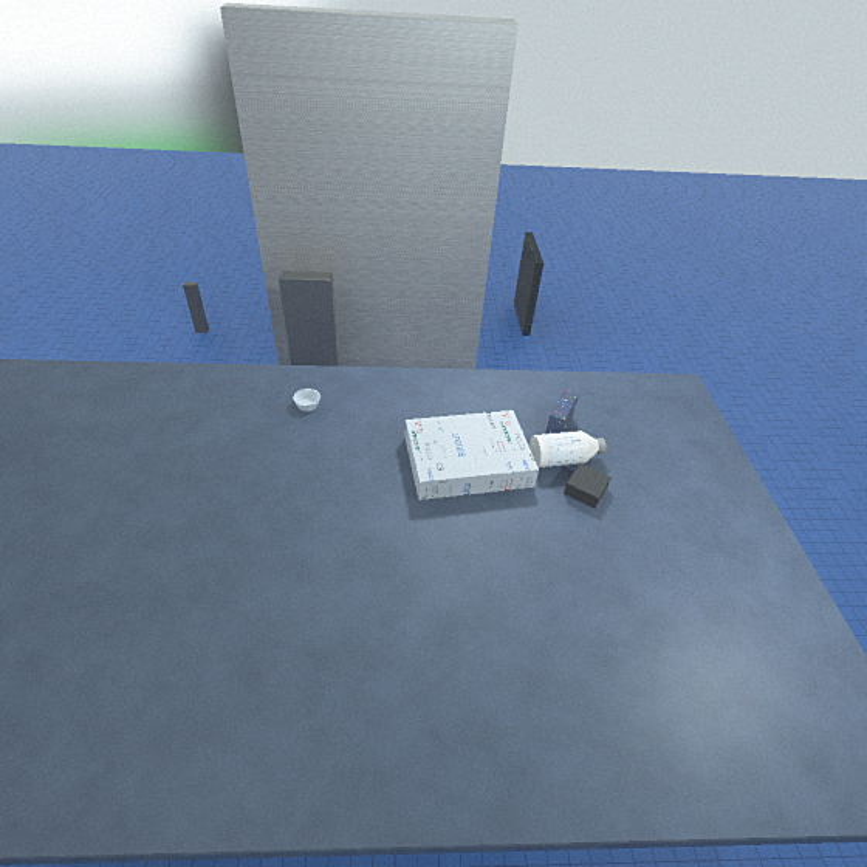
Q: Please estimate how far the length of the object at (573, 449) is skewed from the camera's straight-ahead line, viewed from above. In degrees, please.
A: 77 deg
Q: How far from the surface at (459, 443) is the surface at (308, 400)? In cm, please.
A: 35.2 cm
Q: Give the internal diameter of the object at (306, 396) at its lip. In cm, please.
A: 5.1 cm
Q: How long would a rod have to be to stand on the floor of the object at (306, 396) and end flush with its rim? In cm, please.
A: 1.9 cm
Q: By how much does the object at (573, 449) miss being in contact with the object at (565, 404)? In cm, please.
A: 1.3 cm
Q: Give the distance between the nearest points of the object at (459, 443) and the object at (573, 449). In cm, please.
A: 1.6 cm
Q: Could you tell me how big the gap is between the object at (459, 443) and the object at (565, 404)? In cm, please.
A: 6.1 cm
